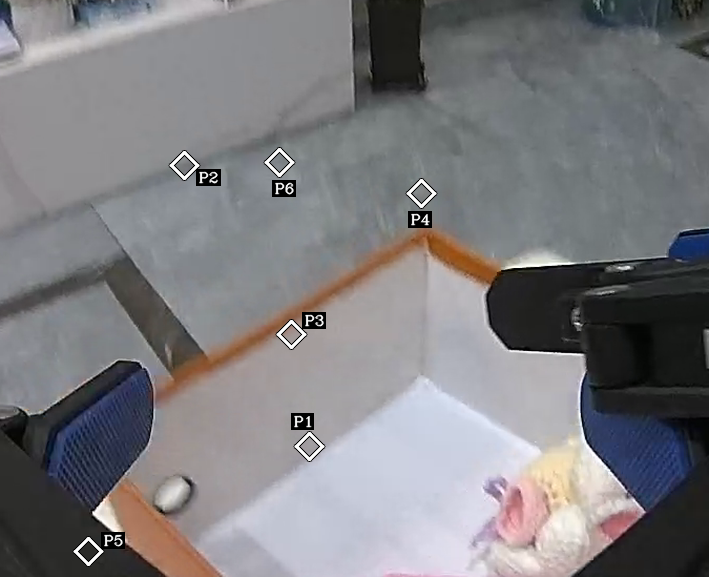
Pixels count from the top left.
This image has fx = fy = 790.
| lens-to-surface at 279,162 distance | 154.2cm |
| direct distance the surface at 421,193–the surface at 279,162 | 30.3cm |
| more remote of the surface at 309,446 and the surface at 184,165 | the surface at 184,165 |
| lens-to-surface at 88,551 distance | 7.3cm |
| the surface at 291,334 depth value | 37.4cm |
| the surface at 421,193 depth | 143.3cm |
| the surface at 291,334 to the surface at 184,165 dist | 122.2cm |
